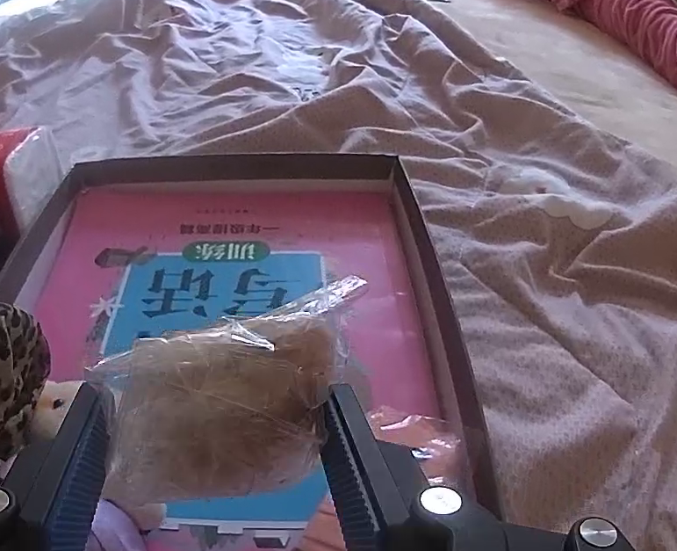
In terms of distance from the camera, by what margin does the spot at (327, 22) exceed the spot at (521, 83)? 15.8 centimetres
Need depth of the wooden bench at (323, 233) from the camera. The camera can't see the wooden bench from here.
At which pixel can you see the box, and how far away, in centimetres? (232, 170), 35.2 centimetres
